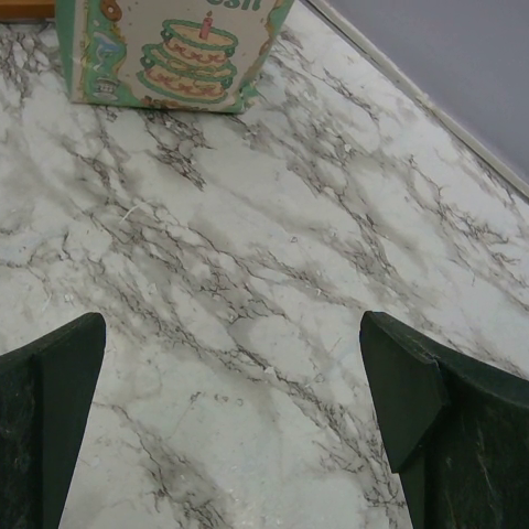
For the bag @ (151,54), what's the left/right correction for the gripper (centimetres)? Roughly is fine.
8 centimetres left

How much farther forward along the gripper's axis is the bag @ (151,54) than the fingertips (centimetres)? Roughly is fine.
32 centimetres

